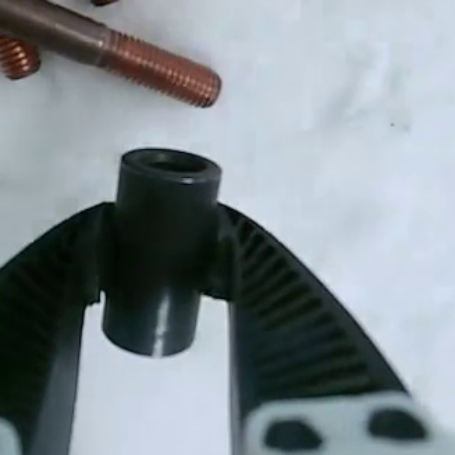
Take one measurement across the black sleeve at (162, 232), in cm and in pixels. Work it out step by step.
Physical size ≈ 4.1 cm
Edge pixels: (143, 353), (176, 150)
Size in the image = sqrt((176 - 143)^2 + (353 - 150)^2) = 206 px
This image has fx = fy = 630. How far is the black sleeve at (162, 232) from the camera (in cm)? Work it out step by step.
Depth = focal length * physical size / size in the image = 630 * 4.1 / 206 = 12.5 cm
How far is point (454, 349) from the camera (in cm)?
17.6
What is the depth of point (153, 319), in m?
0.12
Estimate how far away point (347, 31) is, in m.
0.15
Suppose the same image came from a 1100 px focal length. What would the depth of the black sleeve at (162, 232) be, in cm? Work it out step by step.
Depth = focal length * physical size / size in the image = 1100 * 4.1 / 206 = 21.9 cm
